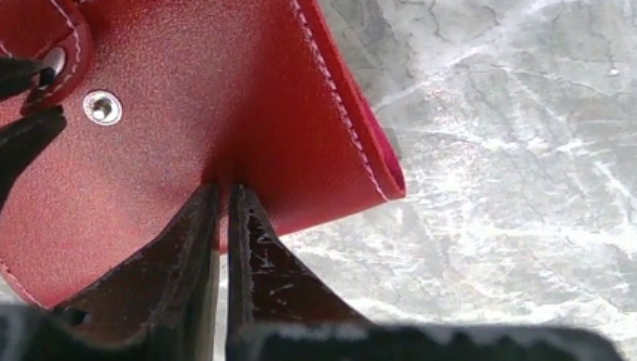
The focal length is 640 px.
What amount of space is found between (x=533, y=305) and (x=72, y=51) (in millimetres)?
130

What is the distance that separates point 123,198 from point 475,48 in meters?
0.085

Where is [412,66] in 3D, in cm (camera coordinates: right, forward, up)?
(2.0, 14.1, 2.5)

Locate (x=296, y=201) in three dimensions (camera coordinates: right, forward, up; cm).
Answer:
(-0.5, 14.4, -0.4)

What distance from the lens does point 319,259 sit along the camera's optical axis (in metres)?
0.174

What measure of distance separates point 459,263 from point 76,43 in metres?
0.108

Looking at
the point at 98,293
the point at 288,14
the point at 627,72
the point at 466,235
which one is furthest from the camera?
the point at 466,235

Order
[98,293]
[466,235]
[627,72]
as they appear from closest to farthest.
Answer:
1. [98,293]
2. [627,72]
3. [466,235]

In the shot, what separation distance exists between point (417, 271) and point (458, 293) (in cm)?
1.3

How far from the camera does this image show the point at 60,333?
39mm

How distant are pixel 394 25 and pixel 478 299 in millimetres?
79

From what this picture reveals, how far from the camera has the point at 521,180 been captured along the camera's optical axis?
155 mm

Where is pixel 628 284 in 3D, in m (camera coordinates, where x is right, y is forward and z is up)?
(0.076, 0.169, -0.025)

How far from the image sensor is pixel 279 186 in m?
0.142

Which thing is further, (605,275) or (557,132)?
(605,275)

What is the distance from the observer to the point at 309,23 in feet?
0.391

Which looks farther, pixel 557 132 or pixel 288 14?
pixel 557 132

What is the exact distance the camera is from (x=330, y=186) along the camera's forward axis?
14.1 centimetres

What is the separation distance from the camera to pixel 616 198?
15.5 centimetres

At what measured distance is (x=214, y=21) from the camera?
0.120m

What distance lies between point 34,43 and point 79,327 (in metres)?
0.075

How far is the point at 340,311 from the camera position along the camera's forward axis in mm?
80
